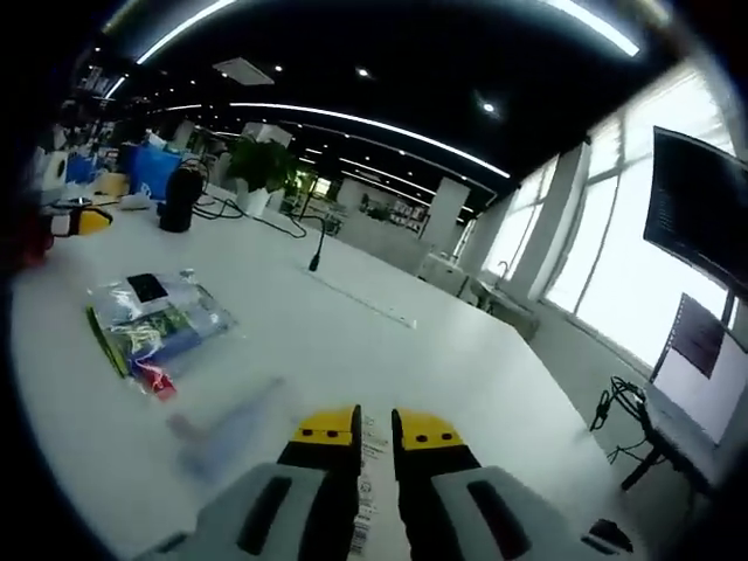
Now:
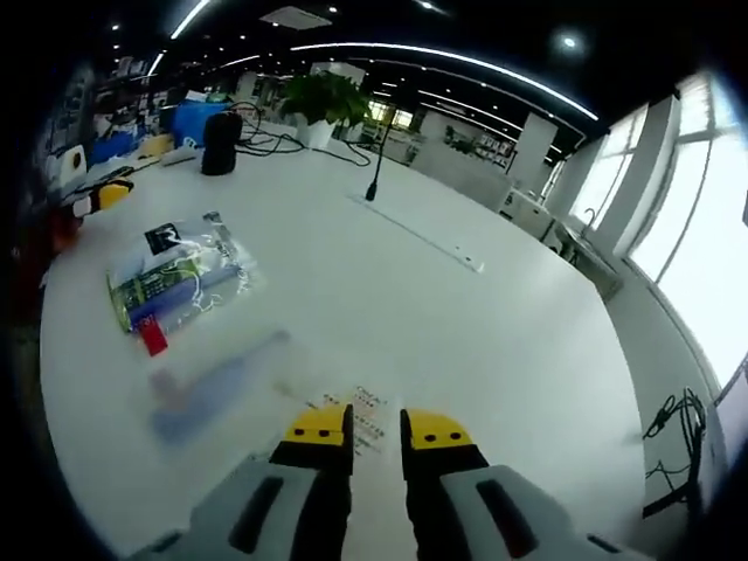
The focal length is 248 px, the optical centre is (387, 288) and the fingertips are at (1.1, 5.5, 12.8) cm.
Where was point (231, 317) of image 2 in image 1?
[226, 368]
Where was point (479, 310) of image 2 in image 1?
[423, 356]
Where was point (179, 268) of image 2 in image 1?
[170, 319]
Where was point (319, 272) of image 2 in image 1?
[292, 332]
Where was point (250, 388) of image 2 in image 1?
[262, 429]
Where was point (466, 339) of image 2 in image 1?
[420, 377]
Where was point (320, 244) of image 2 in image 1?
[286, 309]
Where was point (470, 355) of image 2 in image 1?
[426, 389]
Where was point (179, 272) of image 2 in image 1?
[171, 323]
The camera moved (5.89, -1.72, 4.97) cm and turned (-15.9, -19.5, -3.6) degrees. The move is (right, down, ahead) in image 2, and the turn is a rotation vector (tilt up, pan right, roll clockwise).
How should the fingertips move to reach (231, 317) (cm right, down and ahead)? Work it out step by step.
Same point in image 1: (226, 368)
Lens distortion: noticeable, but triangulation still works here
With the camera's turn undone = (226, 368) rotated by (15.9, 19.5, 3.6) degrees = (330, 284)
Disparity in x = 330 − 231 = 99 px
Pixels from centre = 330 − 387 = -57 px
Depth = (focal length × move right − pixels from centre × move ahead) / disparity = (248 × 5.89 − (-57) × 4.97) / 99 = (1460.72 − (-283.29)) / 99 = 1744.01 / 99 = 17.6 cm
Right of the camera ≈ -13.0 cm
Down from the camera ≈ 2.4 cm
From the fingertips = (right, down, depth) − fingertips = (-13.0, 2.4, 17.6) − (1.1, 5.5, 12.8) = (-14.1, -3.1, 4.8) cm
Is that point where the fingertips would close? no
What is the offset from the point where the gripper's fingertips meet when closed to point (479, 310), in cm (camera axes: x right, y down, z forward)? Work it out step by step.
Same point in image 1: (423, 356)
Lens distortion: too large to triangulate
Depth ≈ 30.7 cm
Right of the camera ≈ 12.1 cm
Down from the camera ≈ 2.9 cm
From the fingertips = (right, down, depth) − fingertips = (12.1, 2.9, 30.7) − (1.1, 5.5, 12.8) = (11.0, -2.6, 17.9) cm
Is that point where the fingertips would close? no
